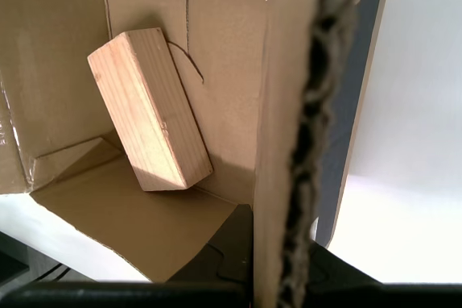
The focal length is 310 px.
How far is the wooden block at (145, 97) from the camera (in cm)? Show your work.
True size ≈ 12.5 cm
Edge pixels: (120, 35), (182, 189)
Size in pixels = √((182 - 120)² + (189 - 35)²) = 166 px
Distance from the camera = focal length × true size / size in pixels = 310 × 12.5 / 166 = 23.3 cm
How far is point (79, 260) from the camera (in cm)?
51.0
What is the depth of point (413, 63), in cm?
17.7
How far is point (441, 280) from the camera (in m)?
0.21
